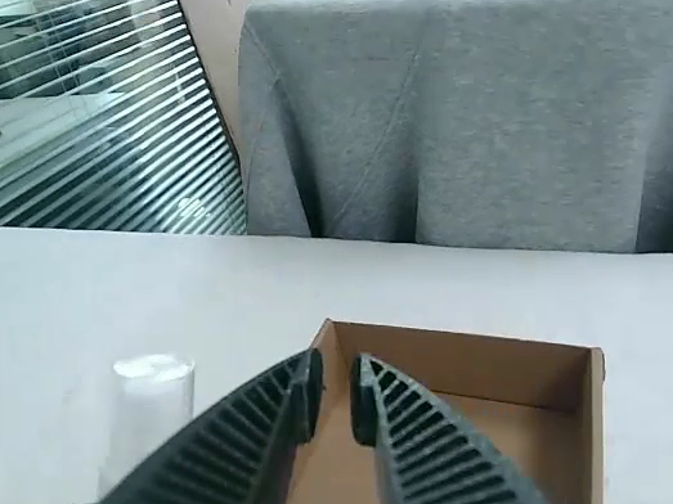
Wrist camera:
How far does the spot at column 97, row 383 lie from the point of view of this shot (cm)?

39.7 cm.

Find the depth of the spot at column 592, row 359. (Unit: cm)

28.1 cm.

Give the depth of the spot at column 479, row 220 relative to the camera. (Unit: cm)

47.1 cm.

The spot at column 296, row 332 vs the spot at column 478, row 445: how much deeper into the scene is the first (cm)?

31.6 cm.

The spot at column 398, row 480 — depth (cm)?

8.8 cm.

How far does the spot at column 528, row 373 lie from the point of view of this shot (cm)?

31.1 cm.

